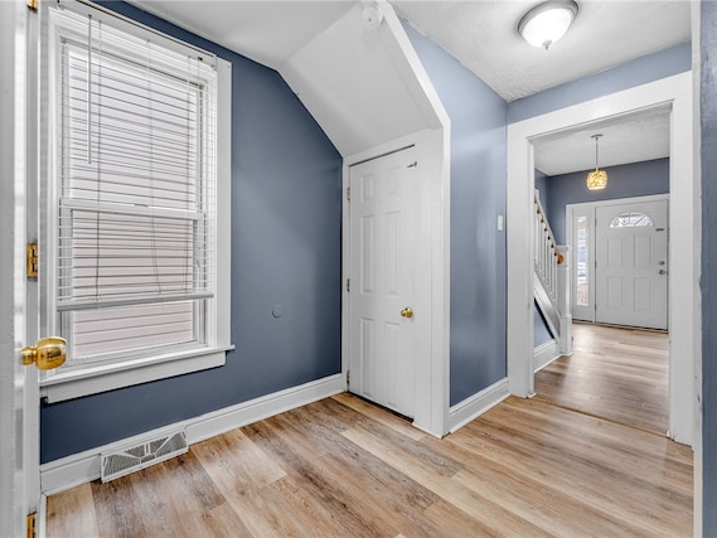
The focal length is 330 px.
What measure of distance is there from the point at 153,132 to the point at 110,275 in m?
0.83

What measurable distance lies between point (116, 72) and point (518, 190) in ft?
9.50

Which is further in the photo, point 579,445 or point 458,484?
point 579,445

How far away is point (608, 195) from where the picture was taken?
18.7 ft

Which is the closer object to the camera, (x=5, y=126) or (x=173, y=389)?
(x=5, y=126)

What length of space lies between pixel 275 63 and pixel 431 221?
1536 mm

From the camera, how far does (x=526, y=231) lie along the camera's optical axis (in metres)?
2.78

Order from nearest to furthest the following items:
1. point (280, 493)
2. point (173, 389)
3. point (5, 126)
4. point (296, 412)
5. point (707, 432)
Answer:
point (5, 126) → point (707, 432) → point (280, 493) → point (173, 389) → point (296, 412)

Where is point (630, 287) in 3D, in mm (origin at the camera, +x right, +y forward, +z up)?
(4518, 5605, -316)

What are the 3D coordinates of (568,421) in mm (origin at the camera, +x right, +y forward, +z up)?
(1496, 2389, -1087)

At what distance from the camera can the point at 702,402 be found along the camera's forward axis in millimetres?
605

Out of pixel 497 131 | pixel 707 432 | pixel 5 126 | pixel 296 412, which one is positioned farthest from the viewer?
pixel 497 131

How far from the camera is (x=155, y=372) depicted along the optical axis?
6.00 feet

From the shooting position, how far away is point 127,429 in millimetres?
1748

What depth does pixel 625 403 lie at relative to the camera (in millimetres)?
2681

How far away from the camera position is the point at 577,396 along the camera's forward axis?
2.83 m

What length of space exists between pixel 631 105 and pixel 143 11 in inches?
123

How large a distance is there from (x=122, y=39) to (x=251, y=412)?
2308 mm

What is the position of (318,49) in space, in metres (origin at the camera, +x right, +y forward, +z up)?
(-0.26, 2.08, 1.39)

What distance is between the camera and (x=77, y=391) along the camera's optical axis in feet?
5.18

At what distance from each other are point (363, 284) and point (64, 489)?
2.06 meters

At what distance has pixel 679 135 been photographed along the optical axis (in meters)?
2.17

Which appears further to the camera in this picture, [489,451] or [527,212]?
[527,212]
